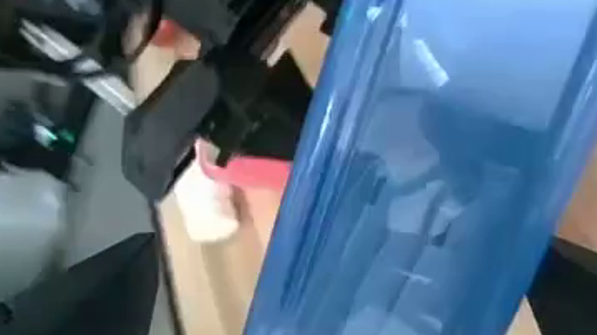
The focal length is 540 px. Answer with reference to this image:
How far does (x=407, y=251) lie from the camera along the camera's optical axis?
89 millimetres

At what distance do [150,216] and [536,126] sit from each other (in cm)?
48.6

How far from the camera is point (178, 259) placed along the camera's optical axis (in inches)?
18.43

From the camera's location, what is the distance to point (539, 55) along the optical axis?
0.08m

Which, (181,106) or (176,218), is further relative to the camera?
(176,218)

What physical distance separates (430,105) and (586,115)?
22mm

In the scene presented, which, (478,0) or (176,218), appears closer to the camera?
(478,0)

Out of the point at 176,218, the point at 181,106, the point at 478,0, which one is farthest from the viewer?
the point at 176,218

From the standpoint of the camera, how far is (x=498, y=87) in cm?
8.0

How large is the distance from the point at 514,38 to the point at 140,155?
139mm

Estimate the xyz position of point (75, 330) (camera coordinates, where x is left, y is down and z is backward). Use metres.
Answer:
(0.030, 0.022, -0.073)

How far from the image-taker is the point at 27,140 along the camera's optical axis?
726 mm

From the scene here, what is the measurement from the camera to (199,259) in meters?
0.44

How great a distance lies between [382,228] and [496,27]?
0.117 feet

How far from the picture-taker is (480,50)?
8.0 centimetres

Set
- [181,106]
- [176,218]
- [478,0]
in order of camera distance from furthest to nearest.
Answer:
[176,218] > [181,106] > [478,0]

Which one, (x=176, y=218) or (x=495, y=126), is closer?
(x=495, y=126)

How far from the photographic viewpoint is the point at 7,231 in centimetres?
328.2

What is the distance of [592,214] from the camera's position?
7.57 inches

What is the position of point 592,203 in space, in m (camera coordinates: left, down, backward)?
(-0.106, 0.013, -0.193)

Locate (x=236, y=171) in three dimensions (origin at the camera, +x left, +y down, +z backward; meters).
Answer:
(0.037, 0.002, -0.321)

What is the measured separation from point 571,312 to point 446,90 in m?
0.04
